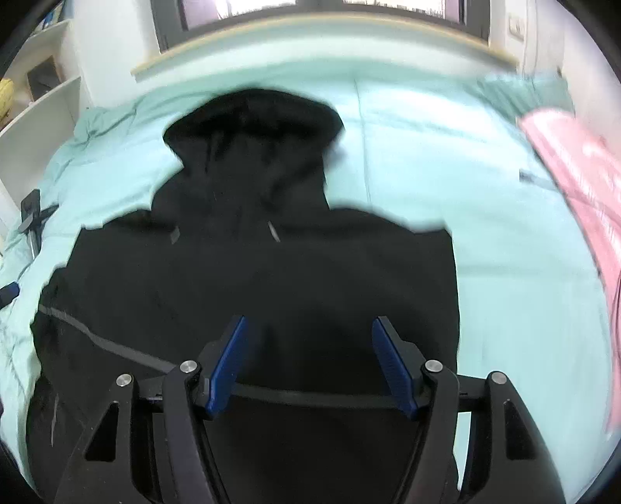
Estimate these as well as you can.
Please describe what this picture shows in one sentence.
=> A black garment with a high collar or hood is spread out on a bed with a mint-coloured sheet, seen from above a two-fingered gripper, with a pink item to the right and a window and shelves in the background.
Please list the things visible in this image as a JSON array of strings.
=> ["black garment", "mint bedsheet", "pink item", "black gripper fingers with blue pads", "window", "window sill", "white shelves", "yellow object on a shelf", "black object at the left edge of the bed"]
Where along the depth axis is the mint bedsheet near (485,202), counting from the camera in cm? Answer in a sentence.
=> Looking through the camera, the mint bedsheet near (485,202) is about 24.3 cm away.
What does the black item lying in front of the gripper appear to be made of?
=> Soft fabric
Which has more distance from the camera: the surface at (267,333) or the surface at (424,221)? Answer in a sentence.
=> Between the surface at (424,221) and the surface at (267,333), the one lying at greater depth is the surface at (424,221).
